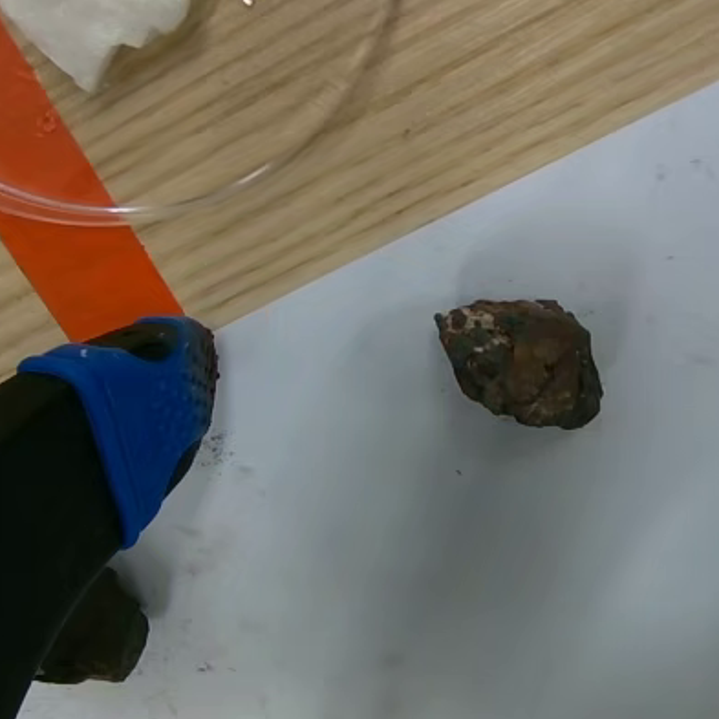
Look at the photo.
closest between the paper @ (624,633) and the mineral @ (518,363):
the mineral
the mineral @ (518,363) real width:
0.02 m
